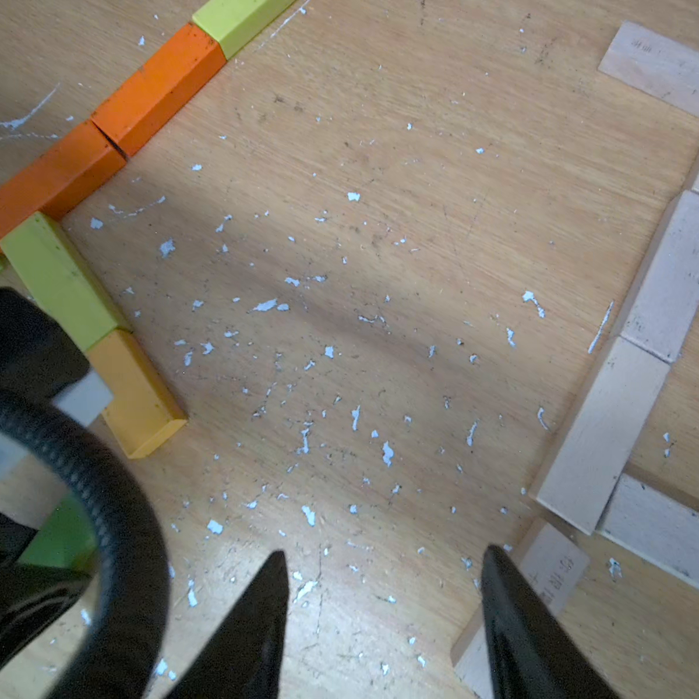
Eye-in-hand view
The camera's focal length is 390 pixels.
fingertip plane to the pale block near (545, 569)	2.2 in.
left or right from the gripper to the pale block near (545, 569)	Right.
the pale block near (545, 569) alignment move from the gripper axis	3.1 in to the right / 3.0 in down.
